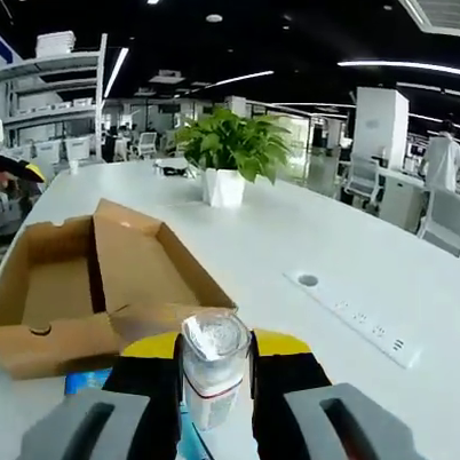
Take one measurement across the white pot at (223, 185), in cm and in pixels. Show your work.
True size: about 13.4 cm
Opposite edges: (203, 187), (244, 187)
Size in pixels = 244 - 203 = 41 px
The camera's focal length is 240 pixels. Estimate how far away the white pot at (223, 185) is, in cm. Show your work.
Distance = focal length * true size / size in pixels = 240 * 13.4 / 41 = 78.4 cm
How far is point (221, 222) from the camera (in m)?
0.670
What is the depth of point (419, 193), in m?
2.190
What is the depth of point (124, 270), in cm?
30.6
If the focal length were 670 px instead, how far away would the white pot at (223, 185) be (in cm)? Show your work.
Distance = focal length * true size / size in pixels = 670 * 13.4 / 41 = 219.0 cm
